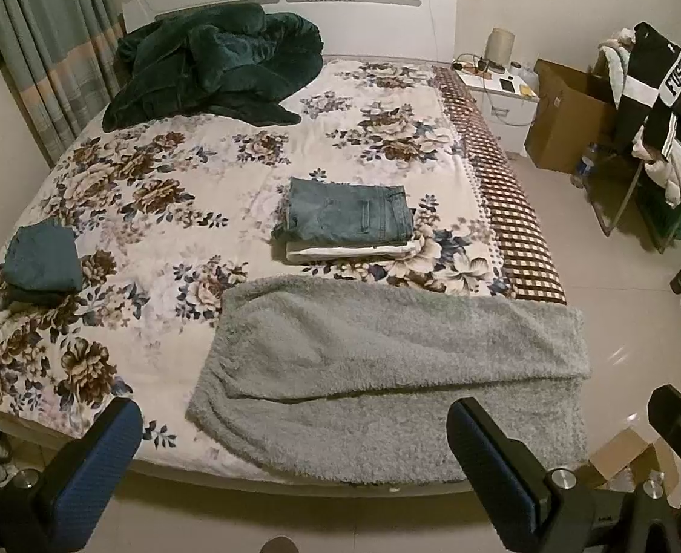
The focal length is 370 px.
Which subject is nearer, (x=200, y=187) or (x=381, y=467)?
(x=381, y=467)

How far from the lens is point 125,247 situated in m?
0.897

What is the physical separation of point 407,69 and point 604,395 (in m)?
1.803

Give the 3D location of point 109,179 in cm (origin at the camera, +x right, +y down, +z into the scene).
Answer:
(-76.9, -33.7, 106.7)

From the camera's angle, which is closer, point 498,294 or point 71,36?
point 498,294

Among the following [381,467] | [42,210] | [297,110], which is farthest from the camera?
[297,110]

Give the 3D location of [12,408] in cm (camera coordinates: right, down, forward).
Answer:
(-80.3, 32.5, 62.1)

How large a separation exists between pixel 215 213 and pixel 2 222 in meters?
1.017

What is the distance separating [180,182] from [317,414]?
80.3 centimetres

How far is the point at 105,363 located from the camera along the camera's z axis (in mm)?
714

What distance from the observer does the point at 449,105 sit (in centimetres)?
145.7

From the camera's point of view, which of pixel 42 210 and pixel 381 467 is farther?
pixel 42 210

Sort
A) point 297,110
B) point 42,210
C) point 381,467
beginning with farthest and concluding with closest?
point 297,110
point 42,210
point 381,467

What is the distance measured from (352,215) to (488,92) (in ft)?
4.663

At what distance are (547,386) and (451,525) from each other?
572 mm

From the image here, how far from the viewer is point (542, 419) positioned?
2.184 ft

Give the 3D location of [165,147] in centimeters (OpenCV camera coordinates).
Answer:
(-60.6, -46.3, 117.3)

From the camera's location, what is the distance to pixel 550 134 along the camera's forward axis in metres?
1.901

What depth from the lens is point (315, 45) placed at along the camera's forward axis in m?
1.675

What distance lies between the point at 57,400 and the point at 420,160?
123.2cm

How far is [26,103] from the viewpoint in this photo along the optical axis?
1027 millimetres

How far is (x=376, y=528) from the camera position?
3.009 feet

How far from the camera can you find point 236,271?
0.868 metres
